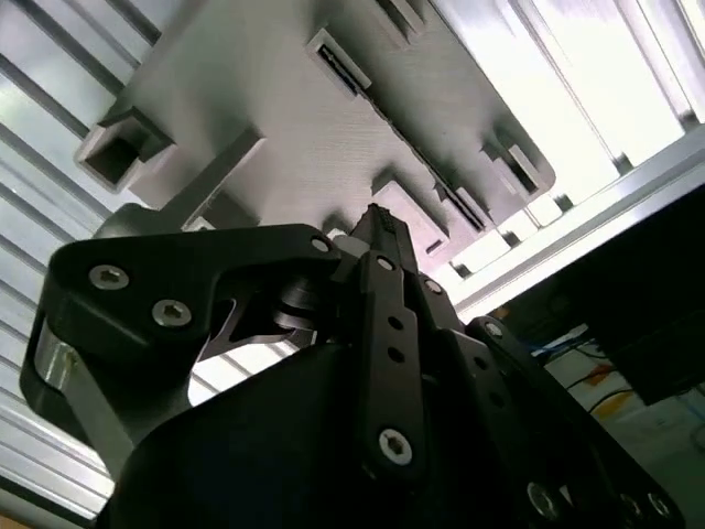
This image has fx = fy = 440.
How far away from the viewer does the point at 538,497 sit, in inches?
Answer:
Approximately 2.6 in.
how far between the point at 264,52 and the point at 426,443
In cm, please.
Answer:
roughly 22.7 cm
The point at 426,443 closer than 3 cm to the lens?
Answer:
No.
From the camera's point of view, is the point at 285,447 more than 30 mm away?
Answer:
Yes.
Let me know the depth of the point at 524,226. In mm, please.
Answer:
Estimated at 288 mm.
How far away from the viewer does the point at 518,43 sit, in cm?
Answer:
23.2 cm or so.
